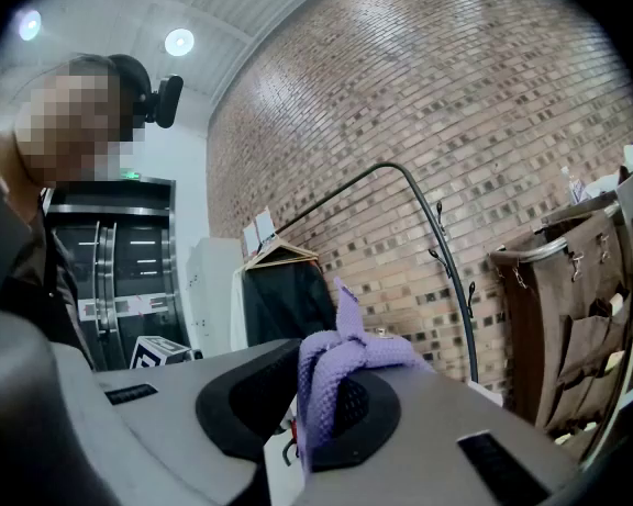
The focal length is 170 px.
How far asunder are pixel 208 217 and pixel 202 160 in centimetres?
127.0

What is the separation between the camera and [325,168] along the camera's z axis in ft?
3.33

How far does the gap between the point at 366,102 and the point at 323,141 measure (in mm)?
380

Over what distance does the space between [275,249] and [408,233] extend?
0.72 meters

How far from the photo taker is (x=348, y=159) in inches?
36.21

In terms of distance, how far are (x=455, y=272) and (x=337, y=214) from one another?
67.8 centimetres

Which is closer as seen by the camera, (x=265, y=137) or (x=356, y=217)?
(x=356, y=217)

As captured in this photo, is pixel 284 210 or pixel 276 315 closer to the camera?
pixel 276 315

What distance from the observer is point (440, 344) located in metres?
0.65

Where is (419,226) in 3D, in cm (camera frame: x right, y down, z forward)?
(48.7, -12.4, 72.1)

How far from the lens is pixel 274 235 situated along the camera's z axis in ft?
3.35

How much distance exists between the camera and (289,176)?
120.9 cm

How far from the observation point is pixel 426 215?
51.6 cm

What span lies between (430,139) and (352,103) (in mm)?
585

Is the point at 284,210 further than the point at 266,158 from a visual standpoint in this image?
No

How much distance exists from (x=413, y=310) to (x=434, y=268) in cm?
22.3

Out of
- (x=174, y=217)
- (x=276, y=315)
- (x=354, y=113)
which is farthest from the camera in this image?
(x=174, y=217)

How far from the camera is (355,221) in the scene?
0.91 m

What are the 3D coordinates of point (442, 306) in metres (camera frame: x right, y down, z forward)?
(0.583, 0.246, 0.654)

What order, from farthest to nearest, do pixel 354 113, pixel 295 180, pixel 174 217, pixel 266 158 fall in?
pixel 174 217 → pixel 266 158 → pixel 295 180 → pixel 354 113

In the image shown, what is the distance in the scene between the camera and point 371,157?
2.748 ft

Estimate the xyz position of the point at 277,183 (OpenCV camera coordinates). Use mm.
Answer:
(-318, -575, 1291)

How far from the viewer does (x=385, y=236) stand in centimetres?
81.8
